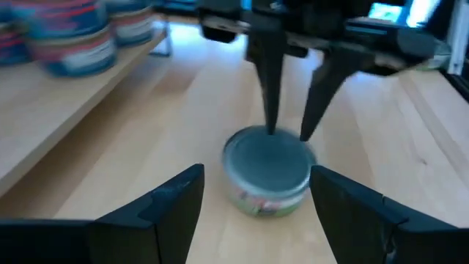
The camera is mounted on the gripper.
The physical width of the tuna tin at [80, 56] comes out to 0.035 m.
